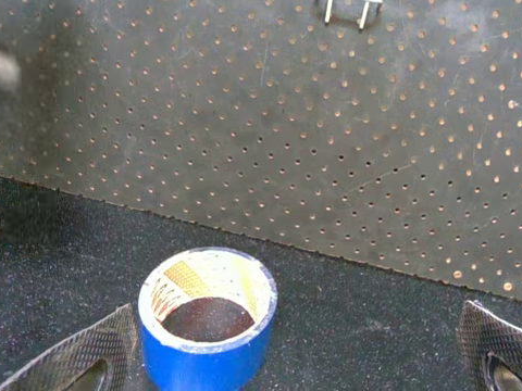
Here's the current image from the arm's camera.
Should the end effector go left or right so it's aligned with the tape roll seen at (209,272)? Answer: left
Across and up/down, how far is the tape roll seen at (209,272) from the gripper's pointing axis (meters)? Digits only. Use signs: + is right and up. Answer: [-0.070, -0.103]
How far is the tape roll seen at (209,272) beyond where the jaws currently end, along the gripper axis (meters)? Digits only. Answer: 0.137
